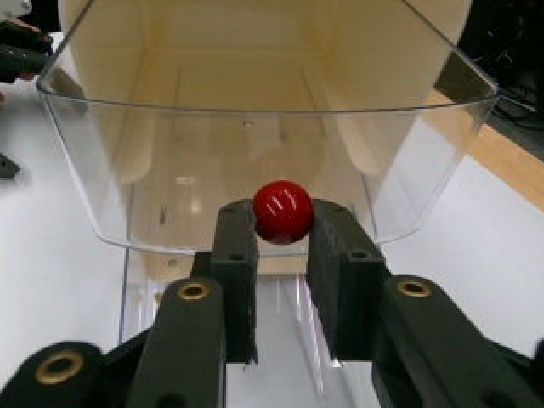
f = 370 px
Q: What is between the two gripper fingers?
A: A shiny red ball
Q: How far away does the spot at (19,109) sit from the point where this was shot? Answer in a sentence.
A: The range from the camera to the spot at (19,109) is 34.3 cm.
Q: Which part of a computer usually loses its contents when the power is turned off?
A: The RAM
Q: Estimate depth: the small red ball at pixel (281,211). Answer in a sentence.
A: Seen from the camera, the small red ball at pixel (281,211) lies at a depth of 9.7 cm.
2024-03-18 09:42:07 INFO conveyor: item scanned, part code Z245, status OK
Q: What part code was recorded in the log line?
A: Z245
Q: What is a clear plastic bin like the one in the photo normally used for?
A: Storing or holding things
Q: Could you tell me how far apart the small red ball at pixel (281,211) and the spot at (493,306) really are? Answer in a sentence.
A: The segment joining the small red ball at pixel (281,211) and the spot at (493,306) has a length of 23.2 cm.
Q: Estimate depth: the spot at (352,305). Answer in a sentence.
A: The estimated depth of the spot at (352,305) from the camera is 7.6 cm.
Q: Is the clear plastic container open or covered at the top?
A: It is open at the top.
